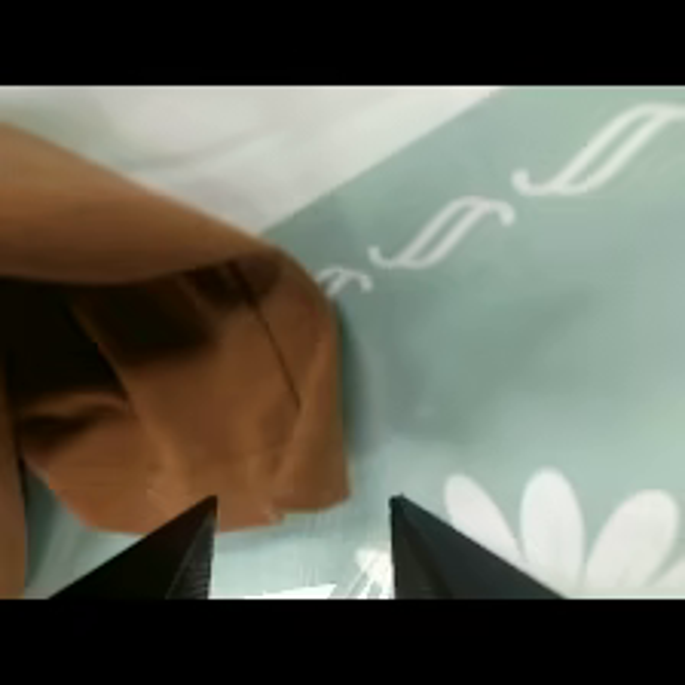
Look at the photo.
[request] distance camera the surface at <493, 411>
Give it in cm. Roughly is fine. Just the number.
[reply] 16
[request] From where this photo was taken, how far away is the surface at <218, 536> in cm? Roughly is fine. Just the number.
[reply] 23
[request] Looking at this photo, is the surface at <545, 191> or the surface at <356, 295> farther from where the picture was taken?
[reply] surface at <356, 295>
